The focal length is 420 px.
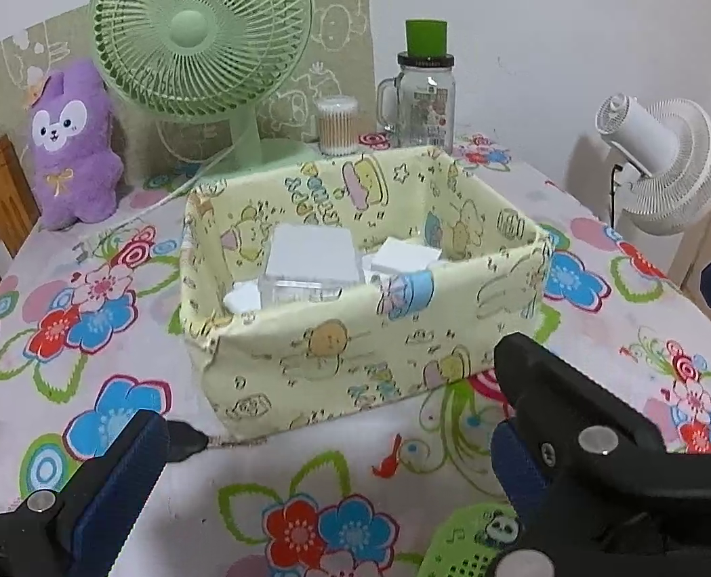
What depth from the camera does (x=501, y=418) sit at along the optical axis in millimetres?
238

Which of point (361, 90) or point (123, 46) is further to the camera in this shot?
point (361, 90)

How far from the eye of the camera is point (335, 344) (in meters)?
0.191

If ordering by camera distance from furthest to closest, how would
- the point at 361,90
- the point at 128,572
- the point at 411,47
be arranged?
the point at 361,90, the point at 411,47, the point at 128,572

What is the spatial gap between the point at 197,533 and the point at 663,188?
2.734 ft

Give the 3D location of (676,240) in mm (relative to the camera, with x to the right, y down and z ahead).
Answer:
(1084, -168, 1087)

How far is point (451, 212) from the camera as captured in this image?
30.2cm

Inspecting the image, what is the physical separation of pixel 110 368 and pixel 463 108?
0.645m

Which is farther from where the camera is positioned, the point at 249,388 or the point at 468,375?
the point at 468,375

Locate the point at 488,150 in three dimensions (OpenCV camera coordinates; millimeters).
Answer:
(195, -200, 562)

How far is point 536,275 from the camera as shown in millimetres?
215

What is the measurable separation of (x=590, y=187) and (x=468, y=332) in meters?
0.836

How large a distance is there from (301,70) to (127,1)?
1.018 feet

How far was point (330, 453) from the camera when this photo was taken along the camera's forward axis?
8.91 inches

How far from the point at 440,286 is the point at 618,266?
0.894 ft

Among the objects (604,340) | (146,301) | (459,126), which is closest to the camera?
(604,340)

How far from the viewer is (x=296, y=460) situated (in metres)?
0.223

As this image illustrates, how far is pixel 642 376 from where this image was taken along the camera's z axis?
0.821 feet

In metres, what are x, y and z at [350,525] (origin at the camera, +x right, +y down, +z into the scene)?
(-0.001, 0.123, 0.193)

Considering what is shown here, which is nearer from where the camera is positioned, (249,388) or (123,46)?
(249,388)

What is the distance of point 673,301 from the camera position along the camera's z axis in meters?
0.309

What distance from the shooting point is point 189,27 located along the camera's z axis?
286 millimetres

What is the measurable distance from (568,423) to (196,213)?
256 mm
